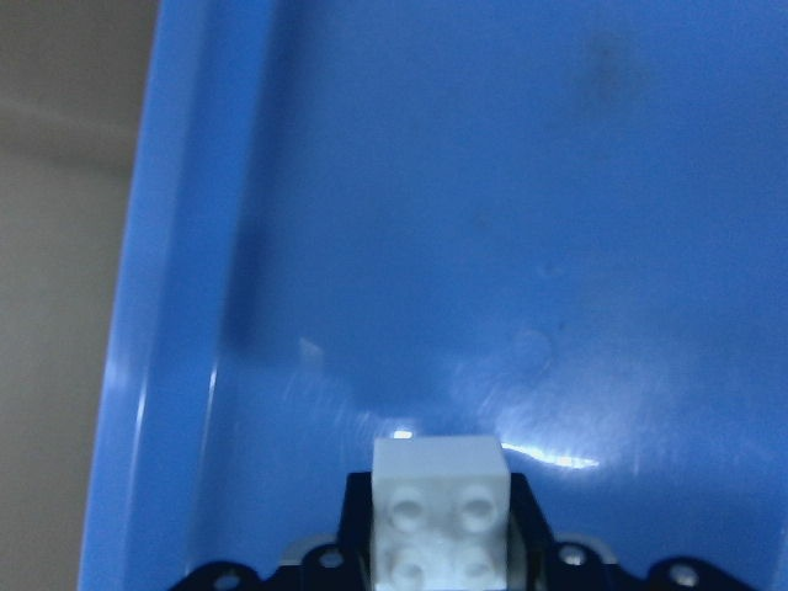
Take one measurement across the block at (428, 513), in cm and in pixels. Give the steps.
Actual size ≈ 3.1 cm
Opposite edges: (374, 513), (507, 513)
Apparent size = 507 - 374 = 133 px
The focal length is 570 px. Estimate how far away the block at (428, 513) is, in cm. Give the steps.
Distance = focal length · actual size / apparent size = 570 · 3.1 / 133 = 13.3 cm
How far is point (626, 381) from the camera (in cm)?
19.4
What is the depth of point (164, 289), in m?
0.179
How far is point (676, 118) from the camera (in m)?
0.184
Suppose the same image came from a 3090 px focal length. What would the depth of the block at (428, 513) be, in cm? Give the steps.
Distance = focal length · actual size / apparent size = 3090 · 3.1 / 133 = 72.0 cm
